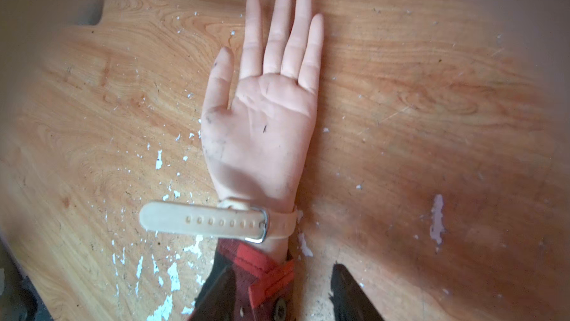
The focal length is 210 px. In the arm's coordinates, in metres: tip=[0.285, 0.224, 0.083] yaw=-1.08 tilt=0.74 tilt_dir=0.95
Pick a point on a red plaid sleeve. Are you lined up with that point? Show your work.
Red plaid sleeve: pixel (263, 318)
Going straight down, the gripper lands at: (320, 246)
Offset right in the picture ≈ -0.025 m
Offset up in the picture ≈ -0.031 m
Picture right, in the arm's axes = (cos(yaw), sin(yaw)) = (cos(-1.08), sin(-1.08)) = (0.471, -0.882)
Picture up, in the arm's axes = (-sin(yaw), cos(yaw)) = (0.882, 0.471)
Move = offset right · picture right + offset up · picture up = -0.025 · (0.471, -0.882) + (-0.031) · (0.882, 0.471) = (-0.039, 0.007) m
Target = tip + move = (0.285, 0.224) + (-0.039, 0.007) = (0.246, 0.231) m
Length of the move = √((-0.039)² + 0.007²) = 0.040 m
Lined up (within 0.02 m)? 0.040 ≥ 0.02, so no
